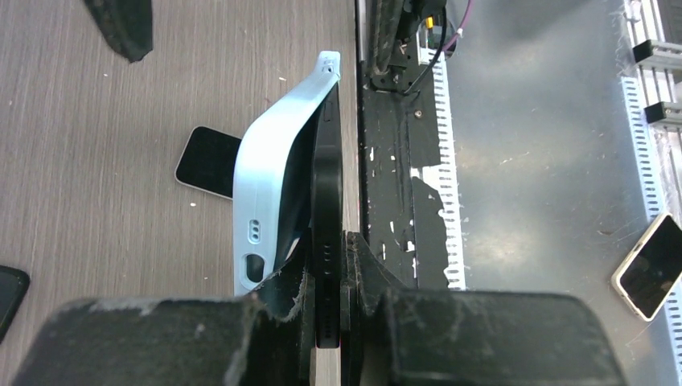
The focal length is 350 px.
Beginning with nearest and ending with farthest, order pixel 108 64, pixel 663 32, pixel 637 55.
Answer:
1. pixel 108 64
2. pixel 637 55
3. pixel 663 32

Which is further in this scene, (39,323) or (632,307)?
(632,307)

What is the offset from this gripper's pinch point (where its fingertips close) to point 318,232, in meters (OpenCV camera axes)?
(-0.002, -0.008, -0.060)

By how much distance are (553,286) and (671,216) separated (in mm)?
251

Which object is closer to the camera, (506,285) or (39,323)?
(39,323)

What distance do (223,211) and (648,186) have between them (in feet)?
2.130

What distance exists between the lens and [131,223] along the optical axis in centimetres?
36.1

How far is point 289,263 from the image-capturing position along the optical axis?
10.2 cm

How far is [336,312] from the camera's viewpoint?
99mm

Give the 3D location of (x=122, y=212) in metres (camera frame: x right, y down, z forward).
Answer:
(-0.228, 0.020, 0.361)

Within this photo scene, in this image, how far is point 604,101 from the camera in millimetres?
565

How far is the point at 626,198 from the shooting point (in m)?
0.537

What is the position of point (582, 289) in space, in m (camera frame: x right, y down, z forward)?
(0.341, 0.135, 0.485)

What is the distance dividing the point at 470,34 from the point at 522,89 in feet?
0.377

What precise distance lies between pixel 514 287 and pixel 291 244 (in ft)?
1.444

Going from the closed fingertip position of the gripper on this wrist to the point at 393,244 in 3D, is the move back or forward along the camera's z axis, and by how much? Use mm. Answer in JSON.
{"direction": "forward", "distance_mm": 280}

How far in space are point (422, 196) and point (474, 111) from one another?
156mm

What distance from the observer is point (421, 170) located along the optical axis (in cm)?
45.8

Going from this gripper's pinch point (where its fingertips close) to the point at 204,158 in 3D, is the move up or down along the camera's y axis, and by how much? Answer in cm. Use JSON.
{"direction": "up", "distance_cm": 5.8}

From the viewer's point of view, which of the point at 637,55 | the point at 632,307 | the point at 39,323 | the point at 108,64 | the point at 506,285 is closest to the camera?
the point at 39,323

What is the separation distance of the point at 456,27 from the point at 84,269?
0.565 meters

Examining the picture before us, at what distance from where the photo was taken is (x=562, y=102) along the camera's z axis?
54.2 cm

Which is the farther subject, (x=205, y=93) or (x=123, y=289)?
(x=205, y=93)

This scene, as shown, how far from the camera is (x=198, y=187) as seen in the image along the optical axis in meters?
0.379

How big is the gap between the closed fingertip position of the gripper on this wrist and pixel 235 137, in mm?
289

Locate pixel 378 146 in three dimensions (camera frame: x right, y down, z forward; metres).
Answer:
(0.048, -0.061, 0.449)

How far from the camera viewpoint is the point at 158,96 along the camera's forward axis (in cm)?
39.2
